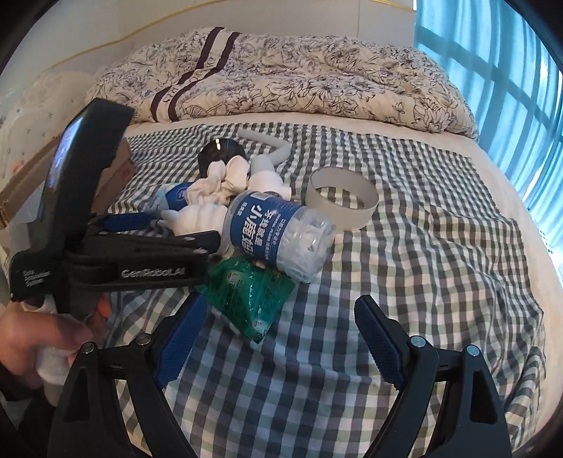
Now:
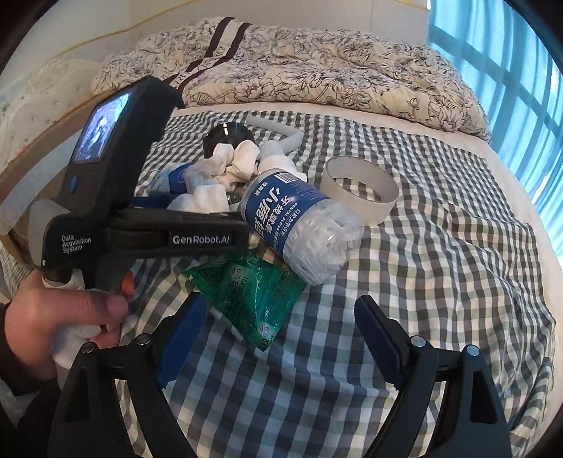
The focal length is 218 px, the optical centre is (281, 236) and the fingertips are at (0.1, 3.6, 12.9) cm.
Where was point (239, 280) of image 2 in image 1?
[235, 283]
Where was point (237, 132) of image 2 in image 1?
[228, 147]
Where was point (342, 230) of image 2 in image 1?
[323, 236]
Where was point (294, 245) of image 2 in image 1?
[284, 251]
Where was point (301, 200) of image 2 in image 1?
[282, 212]
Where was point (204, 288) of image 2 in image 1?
[205, 291]
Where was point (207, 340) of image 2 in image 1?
[209, 336]
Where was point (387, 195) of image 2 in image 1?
[369, 201]
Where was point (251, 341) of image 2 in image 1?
[246, 335]
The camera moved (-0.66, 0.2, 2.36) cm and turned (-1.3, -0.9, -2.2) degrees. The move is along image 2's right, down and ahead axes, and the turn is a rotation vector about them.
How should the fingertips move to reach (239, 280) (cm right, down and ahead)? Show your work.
Match in image 1: (235, 283)
Lens distortion: small
With the camera's turn undone = (235, 283) rotated by (1.3, 0.9, 2.2) degrees = (237, 276)
Parallax in y = 276 - 280 = -4 px, too small to triangulate
Depth ~ 14.1 cm
Right of the camera = (x - centre x) * depth / focal length = (239 - 281) * 14.1 / 218 = -2.7 cm
Down from the camera = (y - centre y) * depth / focal length = (280 - 236) * 14.1 / 218 = 2.8 cm
Offset = (right, down, depth) - fingertips = (-2.7, 2.8, 14.1) - (0.1, 3.6, 12.9) = (-2.8, -0.8, 1.2) cm
Between the fingers? maybe
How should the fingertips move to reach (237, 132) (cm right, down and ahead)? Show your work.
Match in image 1: (228, 147)
Lens distortion: too large to triangulate
Depth ~ 26.7 cm
Right of the camera ~ -5.9 cm
Down from the camera ~ -14.2 cm
Offset = (right, down, depth) - fingertips = (-5.9, -14.2, 26.7) - (0.1, 3.6, 12.9) = (-6.0, -17.8, 13.8) cm
Between the fingers? no
